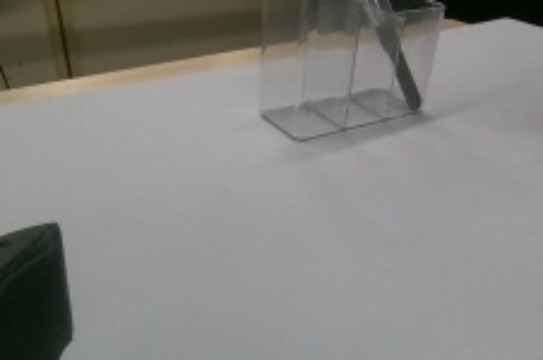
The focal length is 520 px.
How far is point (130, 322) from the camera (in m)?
0.23
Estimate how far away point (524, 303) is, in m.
0.25
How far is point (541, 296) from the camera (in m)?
0.25
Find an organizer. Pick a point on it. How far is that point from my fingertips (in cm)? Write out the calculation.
Where the fingertips would meet: at (302, 244), depth ~ 11.4 cm
Organizer: at (351, 44), depth ~ 35.2 cm
Forward = object depth - fingertip depth = 35.2 - 11.4 = 23.8 cm
Right of the fingertips ~ 5.4 cm
Down from the fingertips ~ -11.9 cm
Straight-line distance = sqrt(forward**2 + right**2 + down**2) = sqrt(23.8**2 + 5.4**2 + (-11.9)**2) = 27.2 cm
